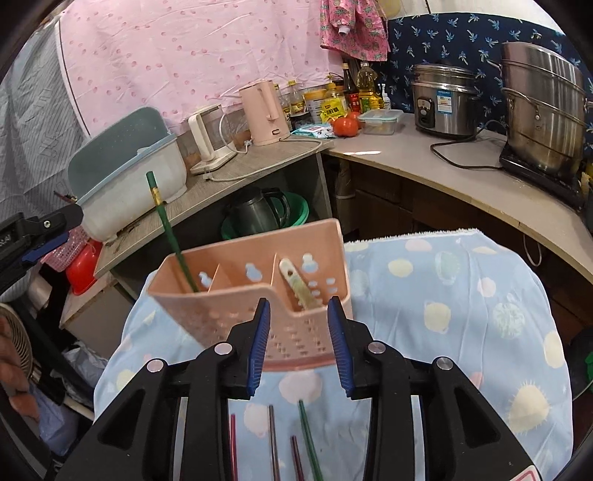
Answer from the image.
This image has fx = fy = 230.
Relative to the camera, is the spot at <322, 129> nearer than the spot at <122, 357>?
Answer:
No.
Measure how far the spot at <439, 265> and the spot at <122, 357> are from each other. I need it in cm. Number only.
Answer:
54.1
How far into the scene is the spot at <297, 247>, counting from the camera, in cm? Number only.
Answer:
21.0
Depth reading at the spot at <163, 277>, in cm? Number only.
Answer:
21.2
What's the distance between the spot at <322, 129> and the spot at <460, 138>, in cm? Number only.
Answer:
49.9
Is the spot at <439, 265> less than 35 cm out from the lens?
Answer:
Yes.
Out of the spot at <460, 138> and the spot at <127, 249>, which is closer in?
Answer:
spot at <127, 249>
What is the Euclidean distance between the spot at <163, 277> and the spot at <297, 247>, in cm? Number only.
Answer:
14.5
